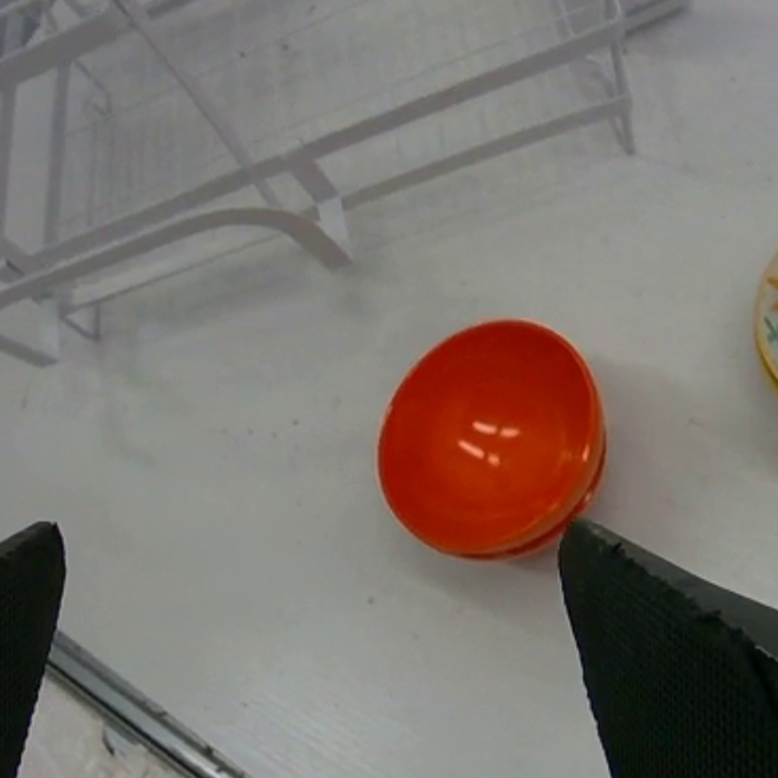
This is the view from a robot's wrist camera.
the glossy orange bowl at (494,425) distance from fingertips (millimeters): 281
